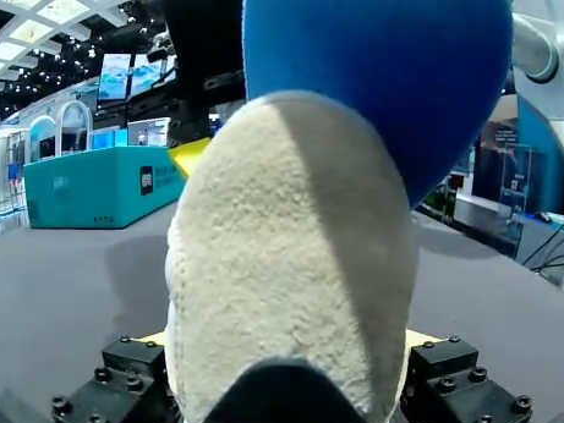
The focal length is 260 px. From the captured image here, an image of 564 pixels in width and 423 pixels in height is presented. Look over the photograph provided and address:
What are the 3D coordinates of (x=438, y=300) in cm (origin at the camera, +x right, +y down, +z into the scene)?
(13.7, 7.6, 18.7)

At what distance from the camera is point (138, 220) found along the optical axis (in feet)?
1.445

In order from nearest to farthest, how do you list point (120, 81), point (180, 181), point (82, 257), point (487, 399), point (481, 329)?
point (487, 399) → point (481, 329) → point (82, 257) → point (180, 181) → point (120, 81)

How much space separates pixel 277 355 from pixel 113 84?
607.0 centimetres

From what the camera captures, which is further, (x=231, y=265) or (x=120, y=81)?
(x=120, y=81)

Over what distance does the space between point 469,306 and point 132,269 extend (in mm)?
333

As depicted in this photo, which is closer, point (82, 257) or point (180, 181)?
point (82, 257)

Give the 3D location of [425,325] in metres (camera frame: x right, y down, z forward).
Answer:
(0.104, 0.082, 0.155)

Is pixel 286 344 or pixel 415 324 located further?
pixel 415 324

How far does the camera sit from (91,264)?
24.4 cm

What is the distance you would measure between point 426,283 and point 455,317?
0.209 ft

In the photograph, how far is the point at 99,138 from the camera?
14.861ft

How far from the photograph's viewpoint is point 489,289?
194 mm

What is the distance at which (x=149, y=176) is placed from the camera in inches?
18.85

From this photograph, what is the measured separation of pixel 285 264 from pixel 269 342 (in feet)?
0.054

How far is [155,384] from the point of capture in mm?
56

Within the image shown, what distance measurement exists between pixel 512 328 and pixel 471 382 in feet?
0.528

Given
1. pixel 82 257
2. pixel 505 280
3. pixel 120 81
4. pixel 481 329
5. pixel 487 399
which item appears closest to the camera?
pixel 487 399

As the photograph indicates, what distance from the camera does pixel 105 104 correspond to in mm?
4374

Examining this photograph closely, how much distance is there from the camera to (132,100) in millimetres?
135

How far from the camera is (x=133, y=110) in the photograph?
139 mm

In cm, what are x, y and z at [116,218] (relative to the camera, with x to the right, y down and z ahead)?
(-28.1, 0.5, 37.7)

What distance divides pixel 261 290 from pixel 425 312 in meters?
0.182
